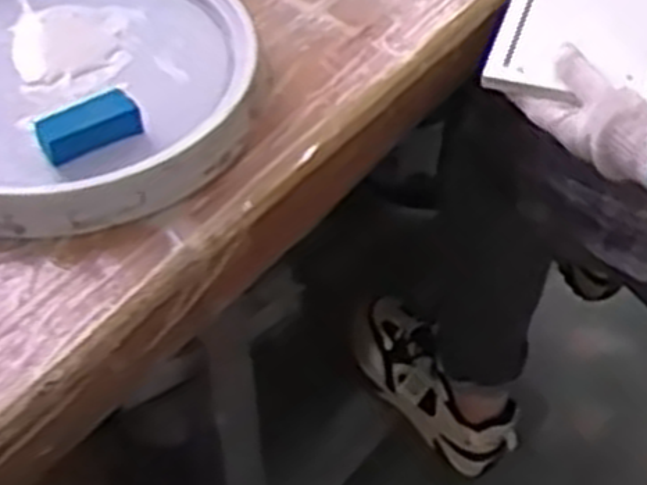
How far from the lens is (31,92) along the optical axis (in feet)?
2.72

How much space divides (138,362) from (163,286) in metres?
0.06

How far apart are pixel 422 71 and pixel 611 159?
0.561ft

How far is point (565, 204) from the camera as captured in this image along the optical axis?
942 millimetres

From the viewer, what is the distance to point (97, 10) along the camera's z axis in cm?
90.1

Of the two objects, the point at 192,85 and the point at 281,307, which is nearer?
the point at 192,85

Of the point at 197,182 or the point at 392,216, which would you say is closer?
the point at 197,182

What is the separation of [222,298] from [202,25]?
220 millimetres

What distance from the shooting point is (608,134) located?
804mm

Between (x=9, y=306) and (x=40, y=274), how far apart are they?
0.03 metres

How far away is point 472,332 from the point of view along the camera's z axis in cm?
120.3

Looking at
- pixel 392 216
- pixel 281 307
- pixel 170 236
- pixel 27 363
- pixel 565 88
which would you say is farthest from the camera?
pixel 392 216

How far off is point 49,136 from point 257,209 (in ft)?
0.49

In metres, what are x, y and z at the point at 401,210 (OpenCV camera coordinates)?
(0.127, -0.052, 1.781)

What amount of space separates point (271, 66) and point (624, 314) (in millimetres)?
962

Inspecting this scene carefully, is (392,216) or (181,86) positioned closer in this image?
(181,86)

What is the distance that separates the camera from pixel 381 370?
4.219 ft

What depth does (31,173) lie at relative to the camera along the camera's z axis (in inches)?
29.88

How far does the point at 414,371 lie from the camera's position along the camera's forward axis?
1.26 m

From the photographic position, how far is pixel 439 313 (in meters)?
1.25

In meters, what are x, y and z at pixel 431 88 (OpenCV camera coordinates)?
(0.089, -0.128, 0.908)

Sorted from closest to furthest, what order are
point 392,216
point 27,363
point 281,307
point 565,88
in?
point 27,363, point 565,88, point 281,307, point 392,216

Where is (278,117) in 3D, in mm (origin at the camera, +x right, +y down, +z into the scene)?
(-34, -94, 833)
